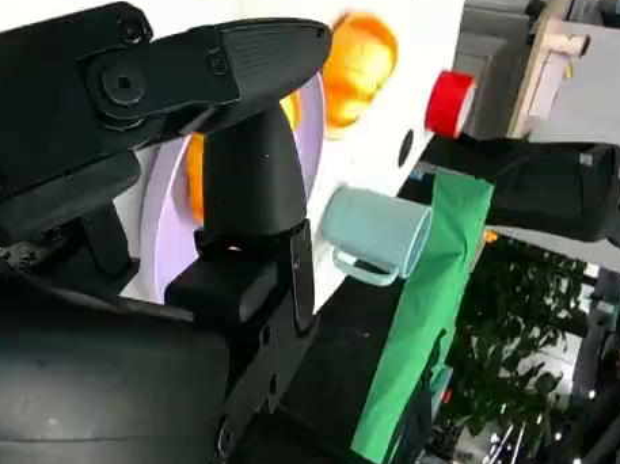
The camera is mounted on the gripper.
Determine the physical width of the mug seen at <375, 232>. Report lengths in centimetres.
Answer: 11.6 cm
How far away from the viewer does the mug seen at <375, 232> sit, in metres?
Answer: 0.537 m
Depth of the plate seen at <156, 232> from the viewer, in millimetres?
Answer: 268 mm
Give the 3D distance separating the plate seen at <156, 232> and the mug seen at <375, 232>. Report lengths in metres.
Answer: 0.323 m
